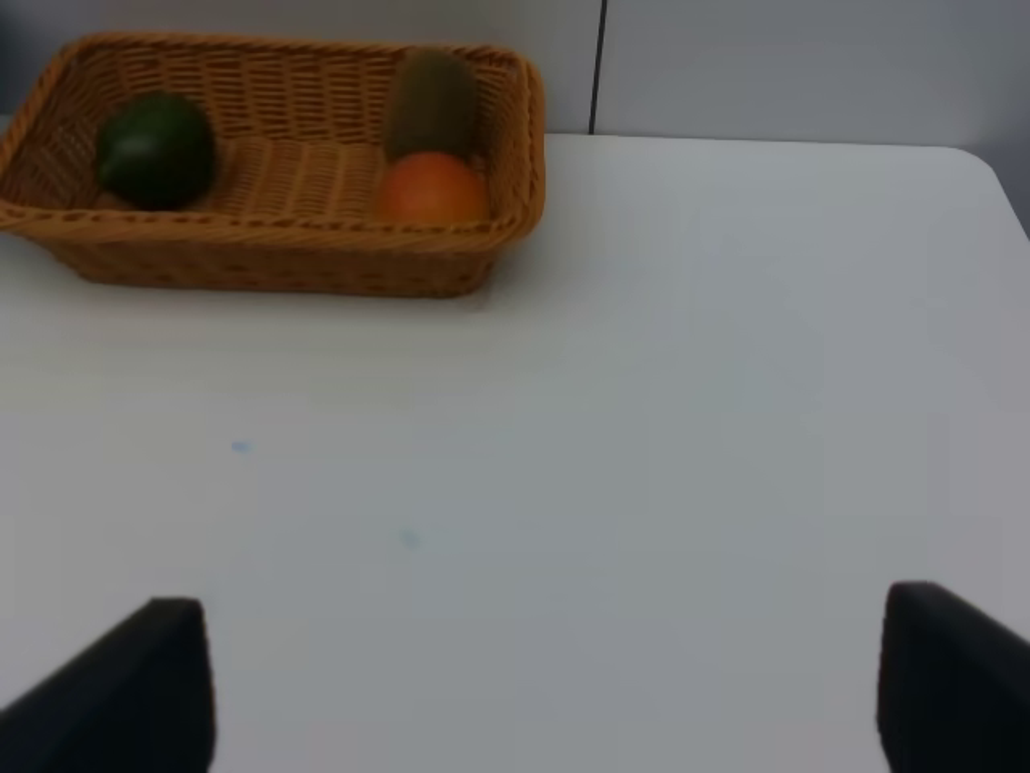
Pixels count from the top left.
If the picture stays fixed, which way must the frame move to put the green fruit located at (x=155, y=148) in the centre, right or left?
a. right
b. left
b. left
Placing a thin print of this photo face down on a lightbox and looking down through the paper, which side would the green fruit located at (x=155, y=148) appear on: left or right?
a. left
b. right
b. right
